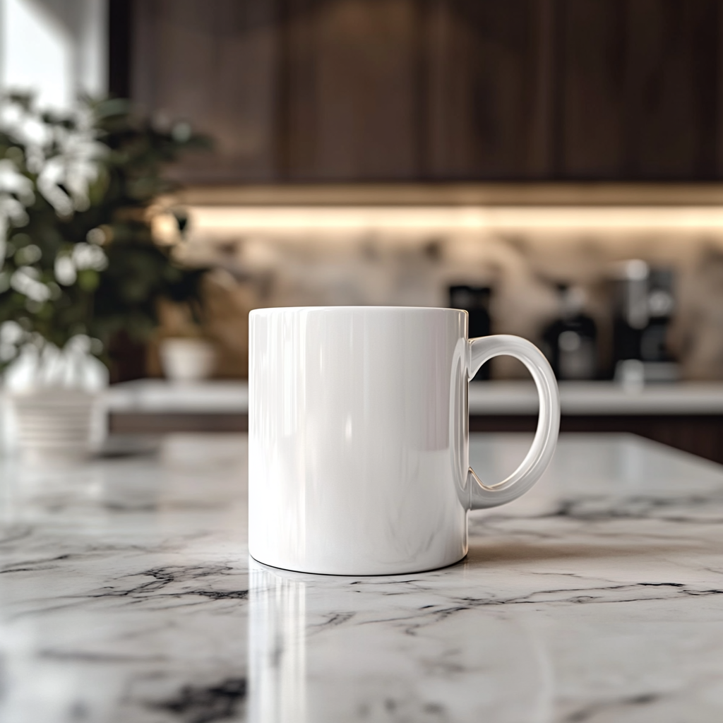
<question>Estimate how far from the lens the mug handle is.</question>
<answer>Relative to the camera, the mug handle sits at a depth of 449 millimetres.</answer>
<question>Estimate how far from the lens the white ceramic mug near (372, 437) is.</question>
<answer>Relative to the camera, the white ceramic mug near (372, 437) sits at a depth of 423 millimetres.</answer>
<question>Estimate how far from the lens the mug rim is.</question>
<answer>Relative to the camera, the mug rim sits at a depth of 424 millimetres.</answer>
